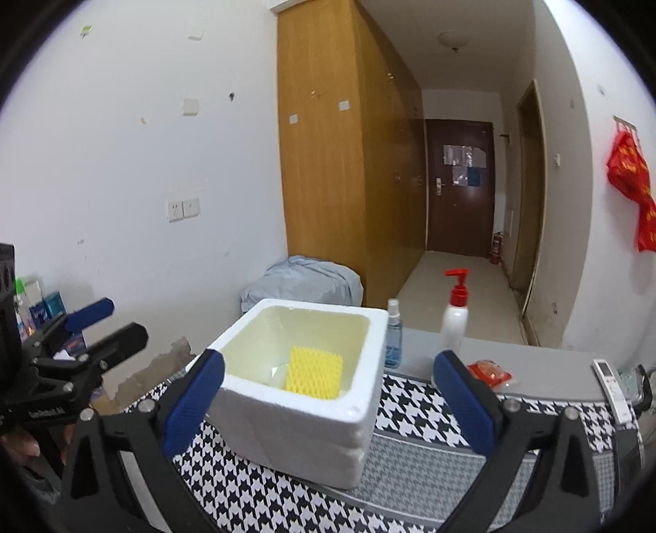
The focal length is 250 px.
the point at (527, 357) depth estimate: 0.4 metres
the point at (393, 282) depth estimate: 2.2 metres
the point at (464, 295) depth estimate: 0.3 metres
